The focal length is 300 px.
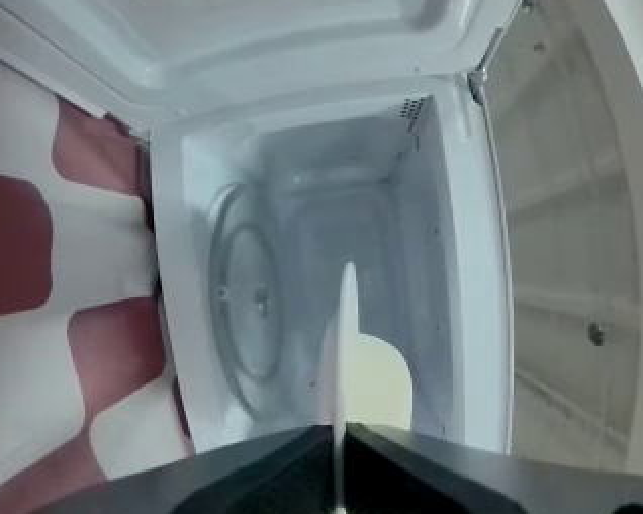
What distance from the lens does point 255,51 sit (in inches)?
5.78

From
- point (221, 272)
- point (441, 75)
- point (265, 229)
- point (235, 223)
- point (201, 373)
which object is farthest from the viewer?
point (265, 229)

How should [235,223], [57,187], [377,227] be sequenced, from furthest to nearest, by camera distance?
1. [377,227]
2. [235,223]
3. [57,187]

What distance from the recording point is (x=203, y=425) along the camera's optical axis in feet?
0.665

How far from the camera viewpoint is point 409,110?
0.203 metres

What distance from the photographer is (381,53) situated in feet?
0.497

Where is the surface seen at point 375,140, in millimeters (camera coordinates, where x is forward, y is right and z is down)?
(290, 52, -115)

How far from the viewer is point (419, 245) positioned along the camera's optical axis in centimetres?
35.4

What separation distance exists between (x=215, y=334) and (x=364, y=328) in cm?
27.4

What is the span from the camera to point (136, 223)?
8.34 inches

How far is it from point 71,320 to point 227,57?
170mm

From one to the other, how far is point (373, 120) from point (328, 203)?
0.226 m

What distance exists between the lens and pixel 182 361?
0.662 ft

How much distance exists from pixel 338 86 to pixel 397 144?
12.0 centimetres

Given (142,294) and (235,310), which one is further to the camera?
(235,310)

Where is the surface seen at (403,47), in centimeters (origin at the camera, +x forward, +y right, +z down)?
(14.7, 4.4, -11.5)

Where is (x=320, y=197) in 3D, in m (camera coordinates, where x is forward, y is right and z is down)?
(0.447, -0.002, -0.088)

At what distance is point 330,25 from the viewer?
0.444ft

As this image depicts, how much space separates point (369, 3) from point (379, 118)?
0.330 ft

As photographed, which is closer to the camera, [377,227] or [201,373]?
[201,373]

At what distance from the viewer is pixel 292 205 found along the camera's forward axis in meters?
0.451

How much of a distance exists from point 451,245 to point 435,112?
0.292 ft

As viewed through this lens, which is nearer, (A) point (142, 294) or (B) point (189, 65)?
(B) point (189, 65)
